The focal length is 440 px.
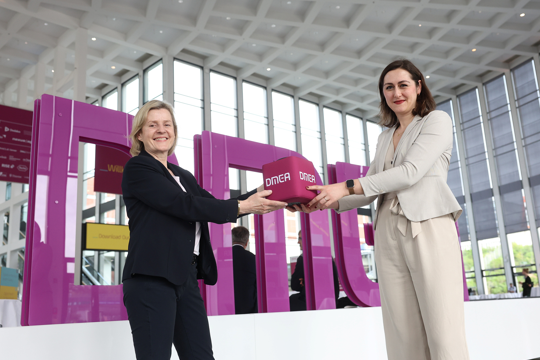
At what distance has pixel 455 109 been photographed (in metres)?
22.9

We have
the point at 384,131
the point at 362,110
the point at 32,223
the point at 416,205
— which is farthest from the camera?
the point at 362,110

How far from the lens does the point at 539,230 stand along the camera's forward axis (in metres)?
19.2

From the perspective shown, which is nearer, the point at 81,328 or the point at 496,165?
the point at 81,328

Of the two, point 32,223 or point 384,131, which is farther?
point 32,223

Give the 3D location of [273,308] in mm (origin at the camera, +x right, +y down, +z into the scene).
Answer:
(35, 1116, 3842)

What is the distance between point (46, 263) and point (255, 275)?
91.5 inches

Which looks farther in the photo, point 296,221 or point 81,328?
point 296,221

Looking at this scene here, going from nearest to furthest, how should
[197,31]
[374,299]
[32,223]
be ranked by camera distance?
[32,223], [374,299], [197,31]

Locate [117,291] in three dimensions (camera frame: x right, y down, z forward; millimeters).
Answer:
(-1076, 788, 3150)

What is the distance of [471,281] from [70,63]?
66.9ft

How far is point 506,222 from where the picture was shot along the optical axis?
66.5 ft

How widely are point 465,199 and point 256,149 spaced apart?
2066cm

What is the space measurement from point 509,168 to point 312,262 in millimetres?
19606

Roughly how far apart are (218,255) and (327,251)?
3.92 ft

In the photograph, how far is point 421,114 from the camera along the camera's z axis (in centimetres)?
218

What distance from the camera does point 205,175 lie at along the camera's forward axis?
3698 mm

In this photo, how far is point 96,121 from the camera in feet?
10.7

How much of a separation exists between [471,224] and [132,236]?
22.6m

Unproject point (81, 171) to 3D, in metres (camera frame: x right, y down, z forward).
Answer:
(-6.89, -0.29, 16.23)

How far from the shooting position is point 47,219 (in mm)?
2899

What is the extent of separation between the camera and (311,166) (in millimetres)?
2673

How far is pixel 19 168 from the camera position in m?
10.4
